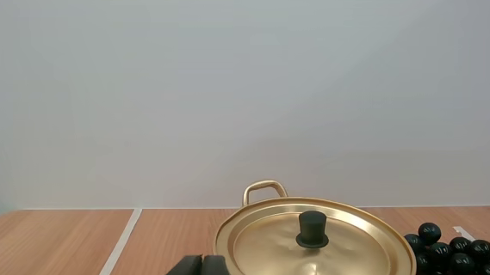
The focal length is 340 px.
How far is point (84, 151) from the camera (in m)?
0.47
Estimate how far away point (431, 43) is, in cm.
40.7
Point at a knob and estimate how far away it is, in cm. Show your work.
Location: (313, 237)
Edges: (312, 210), (312, 247)
Apparent span = 247 - 210 = 37 px
True span: about 3.1 cm
Distance = focal length * true span / apparent span = 340 * 3.1 / 37 = 28.5 cm
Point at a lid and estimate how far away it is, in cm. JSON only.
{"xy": [331, 260], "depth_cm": 27.0}
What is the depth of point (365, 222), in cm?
32.9
